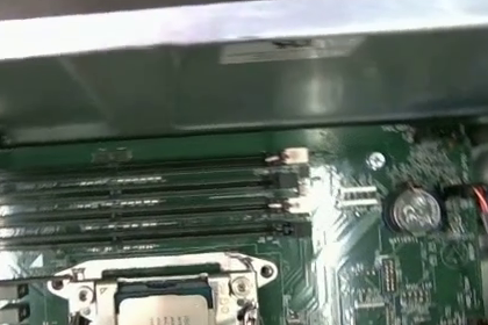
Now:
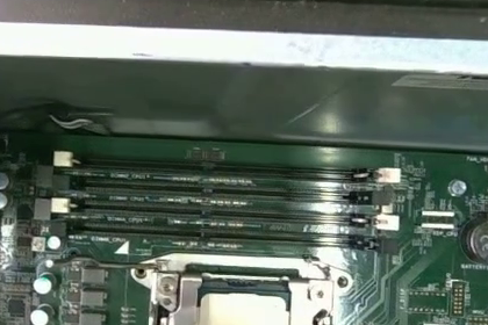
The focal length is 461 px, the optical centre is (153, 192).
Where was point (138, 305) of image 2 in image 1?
[59, 318]
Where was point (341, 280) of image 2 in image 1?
[265, 270]
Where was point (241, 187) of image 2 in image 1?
[150, 185]
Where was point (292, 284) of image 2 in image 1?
[212, 280]
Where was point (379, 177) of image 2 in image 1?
[287, 158]
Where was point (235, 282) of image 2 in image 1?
[155, 284]
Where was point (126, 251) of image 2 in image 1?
[40, 264]
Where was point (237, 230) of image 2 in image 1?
[151, 230]
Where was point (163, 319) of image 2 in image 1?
out of view
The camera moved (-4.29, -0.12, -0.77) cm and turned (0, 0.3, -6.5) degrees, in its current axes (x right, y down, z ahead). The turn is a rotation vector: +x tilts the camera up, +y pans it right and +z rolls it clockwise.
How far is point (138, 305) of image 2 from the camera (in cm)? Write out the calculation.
In image 1: (59, 318)
Lens distortion: small
Without the rotation = (59, 318) rotated by (0, -0.3, 6.5) degrees = (43, 307)
Parallax in x = 43 − 138 = -95 px
Pixels from centre = 43 − 153 = -110 px
Depth = (focal length × move right − pixels from centre × move ahead) / parallax = (461 × (-4.29) − (-110) × (-0.77)) / (-95) = (-1977.69 − 84.7) / (-95) = -2062.39 / (-95) = 21.7 cm
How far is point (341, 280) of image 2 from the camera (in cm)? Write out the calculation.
In image 1: (265, 270)
Lens distortion: small
Without the rotation = (265, 270) rotated by (0, -0.3, 6.5) degrees = (253, 282)
Parallax in x = 253 − 341 = -88 px
Pixels from centre = 253 − 153 = 100 px
Depth = (focal length × move right − pixels from centre × move ahead) / parallax = (461 × (-4.29) − 100 × (-0.77)) / (-88) = (-1977.69 − (-77)) / (-88) = -1900.69 / (-88) = 21.6 cm
